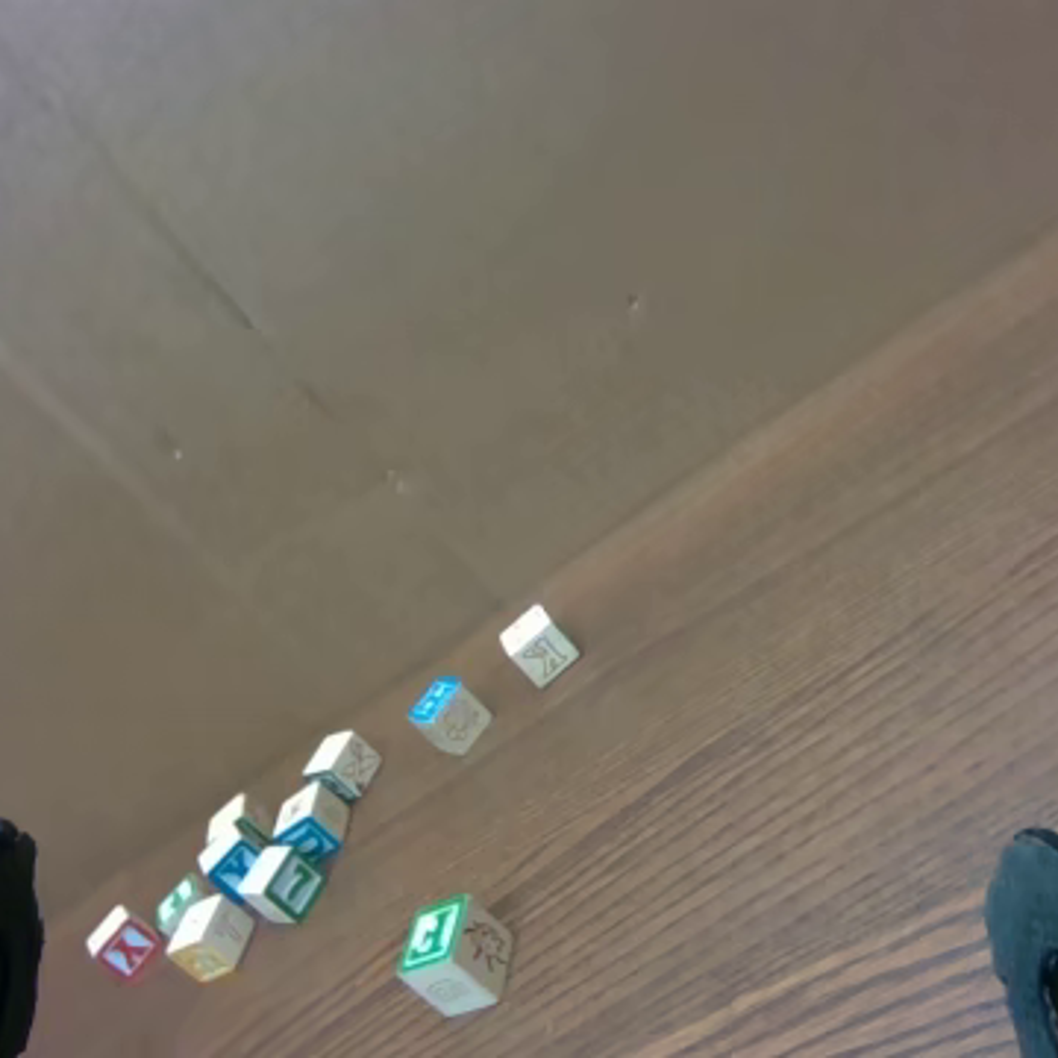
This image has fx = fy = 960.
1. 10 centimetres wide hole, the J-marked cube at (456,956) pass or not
Yes
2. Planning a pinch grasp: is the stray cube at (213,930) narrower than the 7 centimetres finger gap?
Yes
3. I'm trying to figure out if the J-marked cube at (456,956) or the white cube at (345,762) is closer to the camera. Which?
J-marked cube
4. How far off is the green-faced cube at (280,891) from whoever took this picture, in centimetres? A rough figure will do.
51
